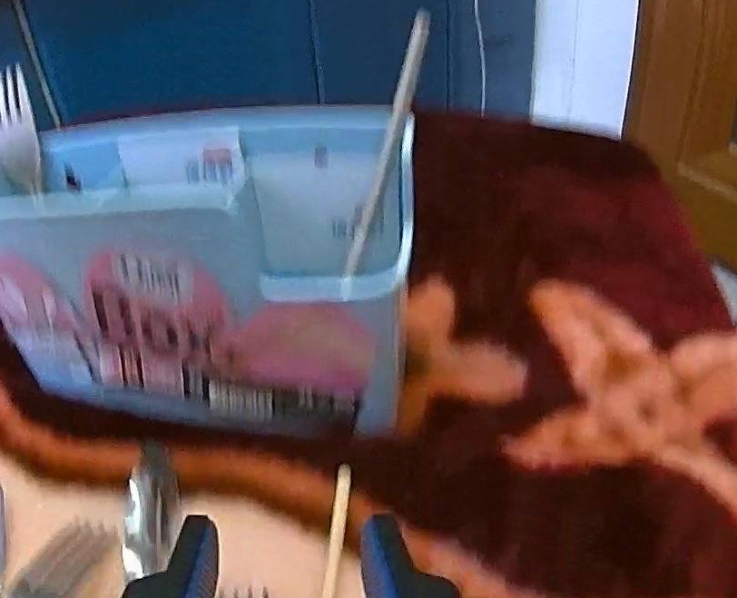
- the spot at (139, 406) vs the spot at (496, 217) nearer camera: spot at (139, 406)
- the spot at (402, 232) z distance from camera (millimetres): 200
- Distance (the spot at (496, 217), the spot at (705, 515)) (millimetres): 209
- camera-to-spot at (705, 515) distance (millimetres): 183
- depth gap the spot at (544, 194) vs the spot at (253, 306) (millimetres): 172
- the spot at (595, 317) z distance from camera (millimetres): 268
